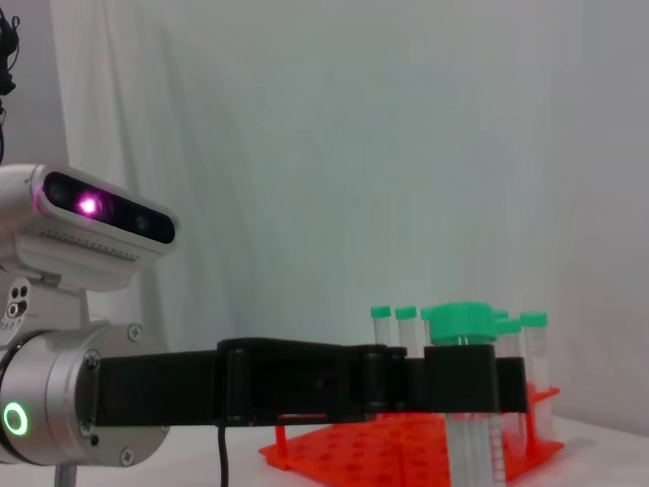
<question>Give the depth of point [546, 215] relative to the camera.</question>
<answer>~0.618 m</answer>
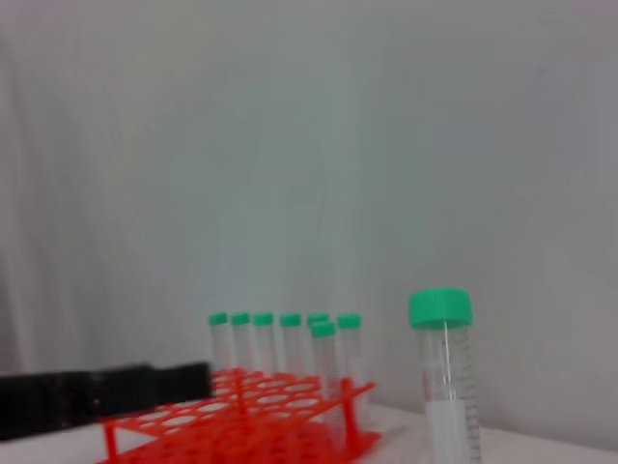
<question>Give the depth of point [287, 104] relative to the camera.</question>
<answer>~0.699 m</answer>
